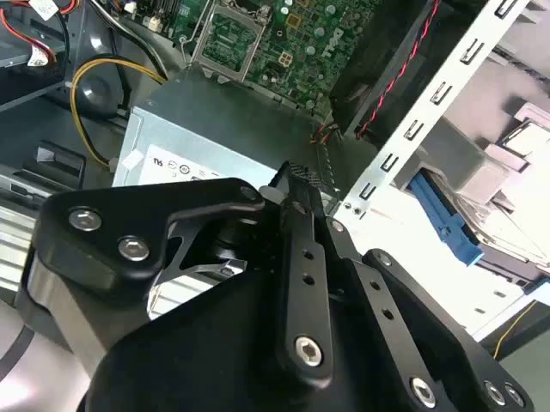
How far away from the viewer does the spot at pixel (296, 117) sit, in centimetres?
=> The camera is 32.6 cm from the spot at pixel (296, 117).
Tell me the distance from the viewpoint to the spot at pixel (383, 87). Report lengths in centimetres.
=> It's 18.3 cm away.
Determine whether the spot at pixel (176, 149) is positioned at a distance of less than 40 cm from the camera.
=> Yes.
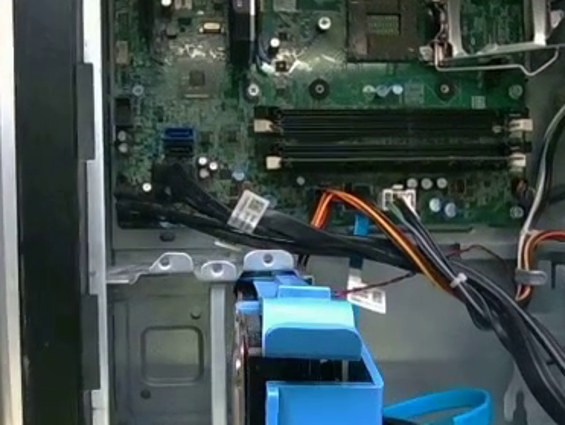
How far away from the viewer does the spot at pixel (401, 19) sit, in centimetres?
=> The camera is 36.6 cm from the spot at pixel (401, 19).
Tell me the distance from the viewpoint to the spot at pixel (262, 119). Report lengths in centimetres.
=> It's 33.8 cm away.
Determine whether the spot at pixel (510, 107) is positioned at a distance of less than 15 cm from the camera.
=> No.
